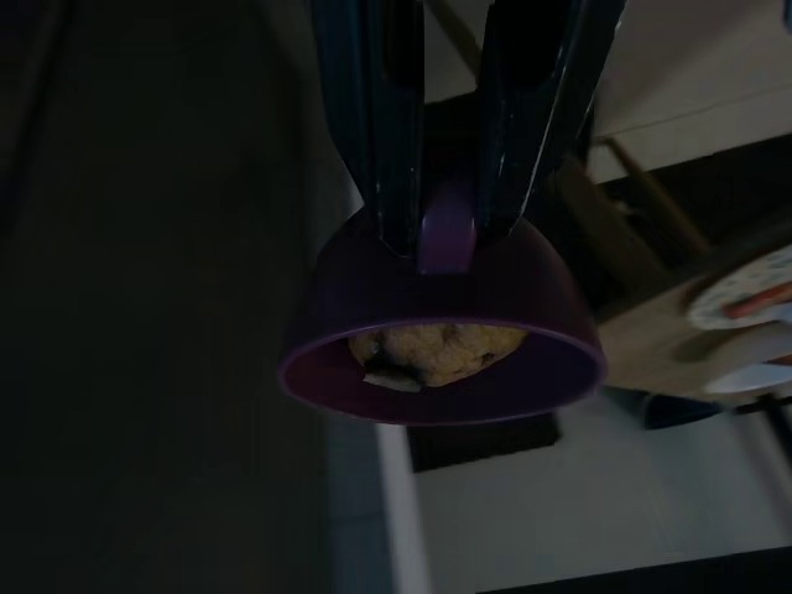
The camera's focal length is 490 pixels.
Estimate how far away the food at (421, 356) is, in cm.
15.9
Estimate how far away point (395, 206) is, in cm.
8.3
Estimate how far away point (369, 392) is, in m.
0.18
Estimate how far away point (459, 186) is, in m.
0.09
